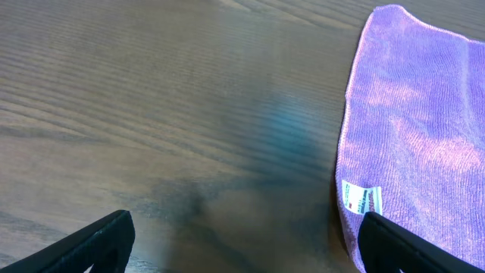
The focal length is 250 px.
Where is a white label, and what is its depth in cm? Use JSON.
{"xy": [362, 199], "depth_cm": 18.5}
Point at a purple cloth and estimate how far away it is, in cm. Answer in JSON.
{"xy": [411, 145], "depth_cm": 21.5}
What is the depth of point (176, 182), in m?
0.18
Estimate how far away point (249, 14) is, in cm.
26.6
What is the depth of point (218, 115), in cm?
20.6
